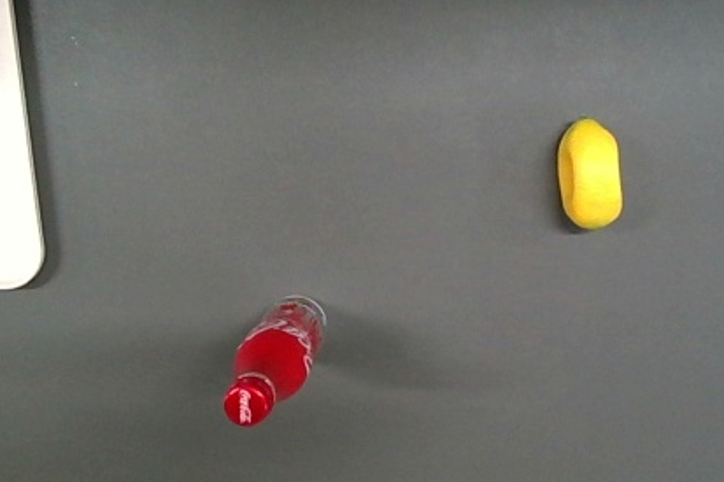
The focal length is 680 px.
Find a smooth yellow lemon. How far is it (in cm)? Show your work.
Pixel: (589, 174)
Edge pixels: (584, 118), (593, 230)
Size in pixels = √((593 − 584)² + (230 − 118)²) = 112 px
Physical size ≈ 8.8 cm
Distance = focal length × physical size ÷ size in pixels = 680 × 8.8 ÷ 112 = 53.4 cm
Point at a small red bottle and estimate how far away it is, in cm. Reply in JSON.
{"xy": [274, 361], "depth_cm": 44.0}
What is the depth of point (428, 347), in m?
0.587
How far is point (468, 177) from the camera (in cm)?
56.1
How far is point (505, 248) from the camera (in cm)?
57.1
